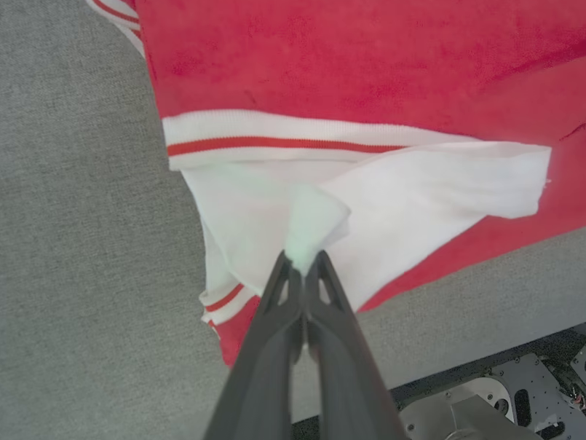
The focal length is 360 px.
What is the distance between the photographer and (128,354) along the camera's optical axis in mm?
192

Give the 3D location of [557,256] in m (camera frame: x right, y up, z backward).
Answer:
(0.169, -0.024, -0.222)

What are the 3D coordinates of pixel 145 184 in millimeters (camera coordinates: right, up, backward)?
(-73, 17, -179)

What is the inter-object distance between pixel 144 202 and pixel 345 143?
0.103m

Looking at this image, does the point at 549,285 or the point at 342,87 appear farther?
the point at 549,285

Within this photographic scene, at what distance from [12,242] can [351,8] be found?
0.197 m

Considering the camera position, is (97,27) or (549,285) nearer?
(97,27)

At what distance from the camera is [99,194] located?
0.579 feet

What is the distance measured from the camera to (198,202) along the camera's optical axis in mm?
160

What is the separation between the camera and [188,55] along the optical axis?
0.517 feet

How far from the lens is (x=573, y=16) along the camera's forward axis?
18.0 centimetres

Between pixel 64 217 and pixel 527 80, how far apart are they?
0.803 ft

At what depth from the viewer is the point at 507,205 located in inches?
7.40

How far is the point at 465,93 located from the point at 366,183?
2.85 inches

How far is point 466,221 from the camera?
18.4 centimetres

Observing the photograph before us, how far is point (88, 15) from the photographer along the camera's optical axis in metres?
0.166

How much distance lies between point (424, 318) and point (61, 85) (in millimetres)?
231

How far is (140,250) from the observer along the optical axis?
0.603 ft

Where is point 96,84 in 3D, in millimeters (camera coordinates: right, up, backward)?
(-94, 65, -170)

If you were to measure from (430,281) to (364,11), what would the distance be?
0.503ft
